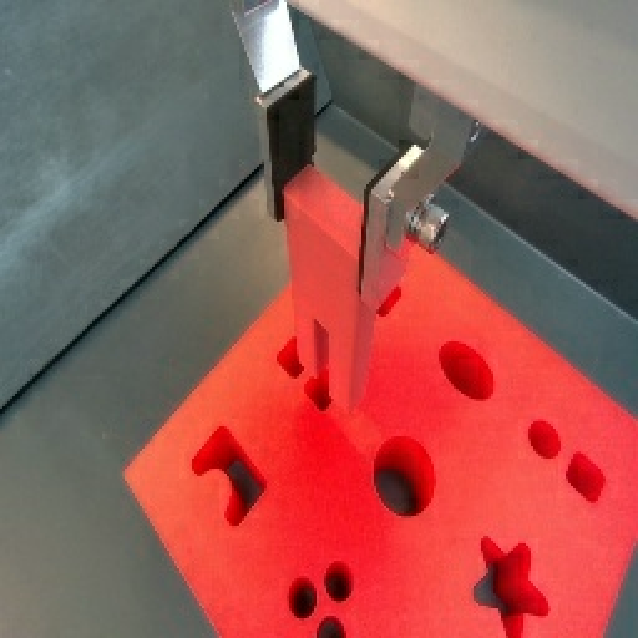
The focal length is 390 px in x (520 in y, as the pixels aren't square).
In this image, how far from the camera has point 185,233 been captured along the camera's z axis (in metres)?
0.357

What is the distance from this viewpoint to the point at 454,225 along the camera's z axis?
1.195 feet

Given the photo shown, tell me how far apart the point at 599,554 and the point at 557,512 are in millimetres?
23

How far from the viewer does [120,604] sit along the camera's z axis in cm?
24.2

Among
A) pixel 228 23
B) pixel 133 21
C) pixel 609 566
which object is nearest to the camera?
pixel 609 566

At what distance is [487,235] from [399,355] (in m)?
0.166

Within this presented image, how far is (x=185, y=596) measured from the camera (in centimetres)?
24.3

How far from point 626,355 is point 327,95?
339 mm

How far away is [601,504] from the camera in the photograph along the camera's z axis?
21.5 cm

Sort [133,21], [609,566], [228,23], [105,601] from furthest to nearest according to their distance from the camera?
1. [228,23]
2. [133,21]
3. [105,601]
4. [609,566]

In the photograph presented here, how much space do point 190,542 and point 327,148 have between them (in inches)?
12.36

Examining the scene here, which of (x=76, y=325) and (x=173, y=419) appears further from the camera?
(x=76, y=325)

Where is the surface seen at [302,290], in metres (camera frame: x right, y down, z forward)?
(-0.004, -0.009, 0.170)

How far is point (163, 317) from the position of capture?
1.068 ft

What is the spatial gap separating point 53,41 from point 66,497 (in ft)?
0.875

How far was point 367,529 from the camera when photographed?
8.33 inches

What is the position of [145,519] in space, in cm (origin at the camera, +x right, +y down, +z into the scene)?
(-11.2, 10.2, 26.2)

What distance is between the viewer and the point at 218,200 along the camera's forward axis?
37.1 cm

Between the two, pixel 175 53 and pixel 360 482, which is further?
pixel 175 53

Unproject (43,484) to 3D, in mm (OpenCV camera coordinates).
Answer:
(-189, 88, 272)

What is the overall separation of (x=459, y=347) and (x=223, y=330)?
183 mm

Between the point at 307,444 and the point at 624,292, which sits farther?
the point at 624,292

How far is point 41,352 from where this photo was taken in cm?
30.1
